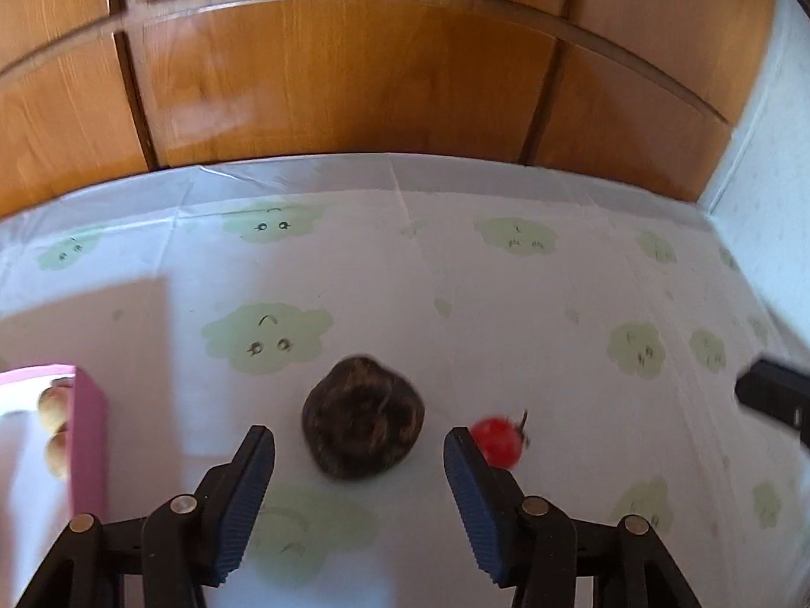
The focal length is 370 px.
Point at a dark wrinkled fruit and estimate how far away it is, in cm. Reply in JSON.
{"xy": [361, 419], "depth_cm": 13.2}
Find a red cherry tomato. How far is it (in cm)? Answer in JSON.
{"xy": [497, 438], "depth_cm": 13.9}
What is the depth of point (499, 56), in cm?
23.7
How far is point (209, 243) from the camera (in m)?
0.219
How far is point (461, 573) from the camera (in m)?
0.123
